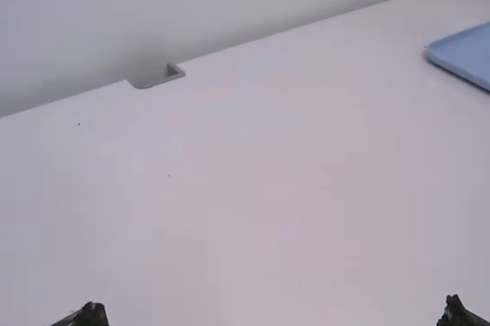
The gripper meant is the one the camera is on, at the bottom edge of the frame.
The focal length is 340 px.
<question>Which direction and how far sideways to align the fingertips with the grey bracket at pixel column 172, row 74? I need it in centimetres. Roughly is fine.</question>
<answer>Left by 13 cm.</answer>
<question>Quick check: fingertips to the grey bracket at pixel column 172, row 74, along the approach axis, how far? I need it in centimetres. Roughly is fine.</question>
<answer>Around 39 cm.</answer>
